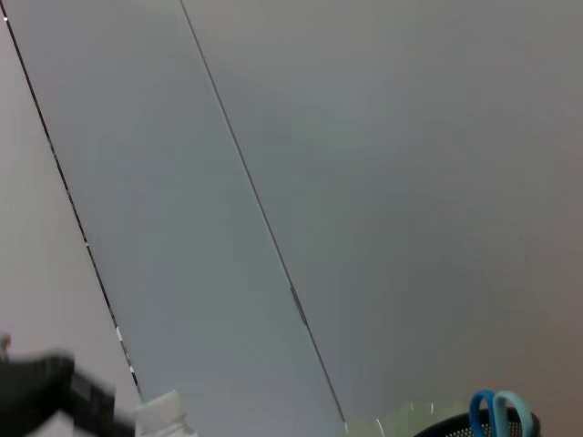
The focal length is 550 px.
Give the depth of point (148, 66) relative to the camera. [millimetres]
716 millimetres
Give the depth of point (316, 265) relative to the camera. [millimetres]
594 millimetres
Give the depth of point (32, 123) relative to the camera. [millimetres]
909 millimetres
Give the depth of point (7, 238) relative to the camera. [millimetres]
831 millimetres
Give the depth of point (27, 17) relative to the camera. [millimetres]
890 millimetres
